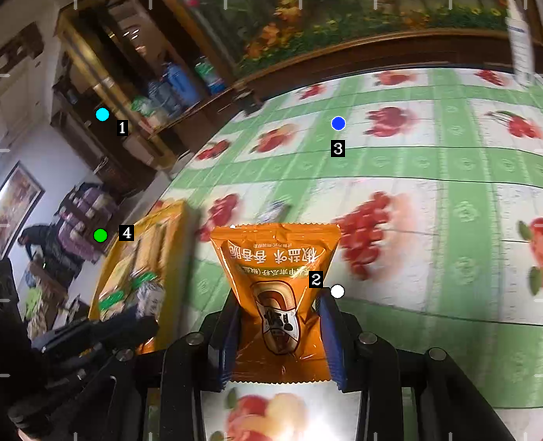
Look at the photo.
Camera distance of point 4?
107.4 inches.
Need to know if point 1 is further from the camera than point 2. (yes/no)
Yes.
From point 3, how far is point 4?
136.2 inches.
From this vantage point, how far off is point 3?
13.8 inches.
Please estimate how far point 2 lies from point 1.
170.3 inches.
